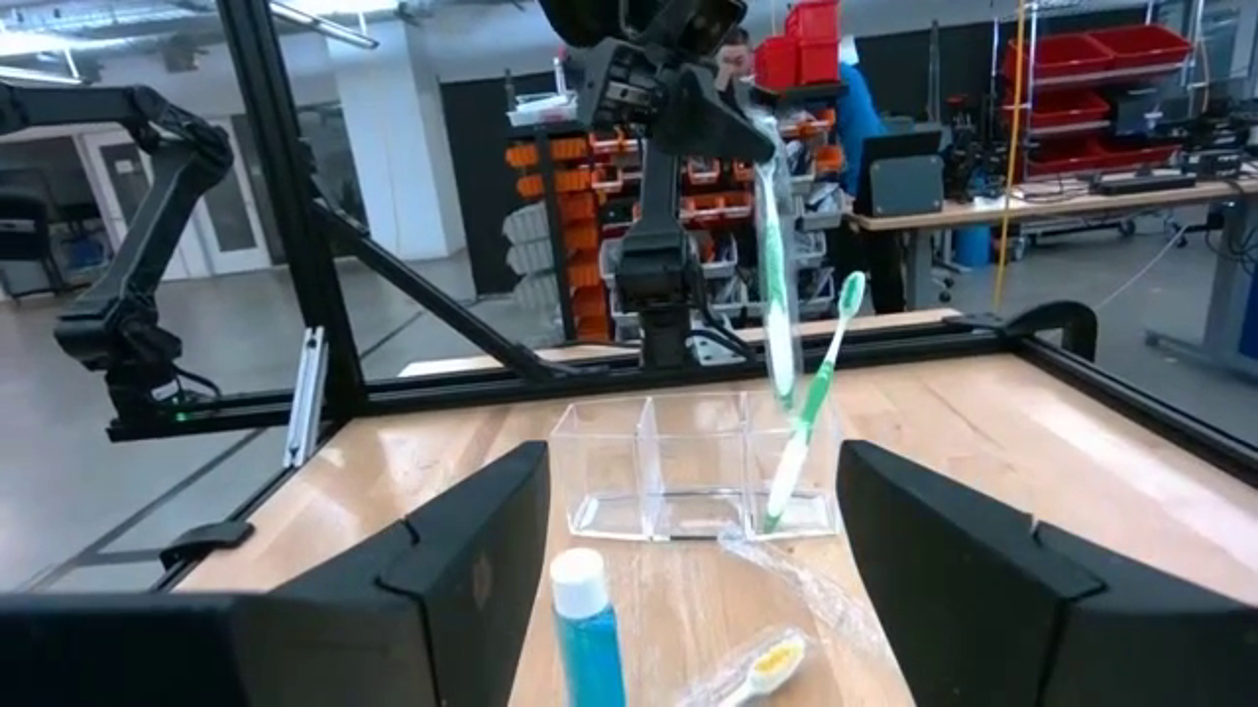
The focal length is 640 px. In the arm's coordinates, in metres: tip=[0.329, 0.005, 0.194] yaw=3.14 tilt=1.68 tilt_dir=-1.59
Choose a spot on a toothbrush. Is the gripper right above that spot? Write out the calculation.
Toothbrush: at (836, 342)
Going straight down, the gripper lands: below the image
Offset right in the image ≈ 0.120 m
Offset up in the image ≈ 0.311 m
Image right, in the arm's axes = (cos(yaw), sin(yaw)) = (cos(3.14), sin(3.14)) = (-1.000, 0.002)
Image up, in the arm's axes = (-sin(yaw), cos(yaw)) = (-0.002, -1.000)
Move = offset right * image right + offset up * image up = 0.120 * (-1.000, 0.002) + 0.311 * (-0.002, -1.000) = (-0.121, -0.311) m
Target = tip + move = (0.329, 0.005) + (-0.121, -0.311) = (0.208, -0.306) m
Length of the move = sqrt((-0.121)^2 + (-0.311)^2) = 0.334 m
Lined up (within 0.02 m)? 0.334 >= 0.02, so no
